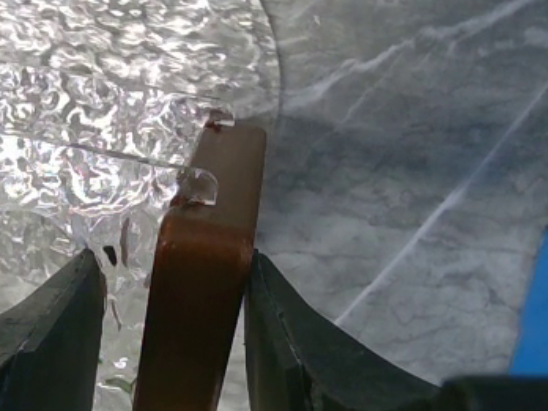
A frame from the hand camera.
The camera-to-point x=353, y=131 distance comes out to 208 mm.
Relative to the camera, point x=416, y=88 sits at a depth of 202 mm.
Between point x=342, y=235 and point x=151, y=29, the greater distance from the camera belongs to point x=342, y=235.
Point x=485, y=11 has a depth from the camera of 192 mm.
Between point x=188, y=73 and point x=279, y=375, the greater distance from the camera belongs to point x=188, y=73.
